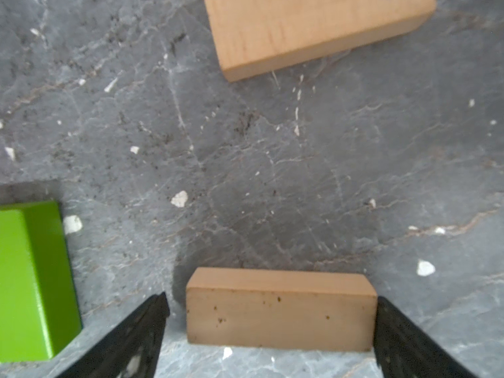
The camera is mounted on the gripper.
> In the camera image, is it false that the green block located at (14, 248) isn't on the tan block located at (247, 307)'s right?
no
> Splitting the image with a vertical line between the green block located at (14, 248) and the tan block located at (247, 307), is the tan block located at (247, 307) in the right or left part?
right
